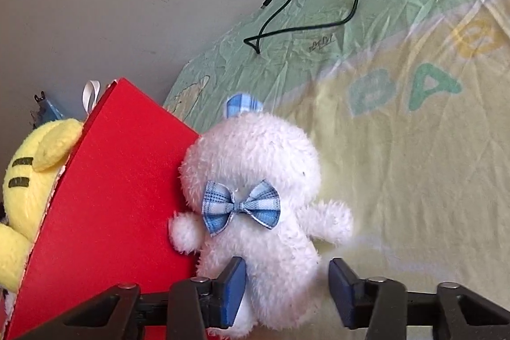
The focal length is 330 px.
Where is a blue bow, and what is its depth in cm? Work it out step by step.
Position in the image: (260, 204)
Edges: (201, 208), (280, 207)
Size in the image = √((280 - 201)² + (208 - 207)²) = 79 px
Physical size ≈ 3.4 cm
Depth = focal length · physical size / size in the image = 330 · 3.4 / 79 = 14.2 cm
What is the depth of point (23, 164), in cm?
13.6
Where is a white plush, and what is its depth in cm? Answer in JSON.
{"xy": [248, 148], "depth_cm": 16.2}
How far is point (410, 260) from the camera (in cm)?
14.1
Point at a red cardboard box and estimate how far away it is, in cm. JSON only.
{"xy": [102, 236], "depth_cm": 14.6}
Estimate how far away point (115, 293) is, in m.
0.08
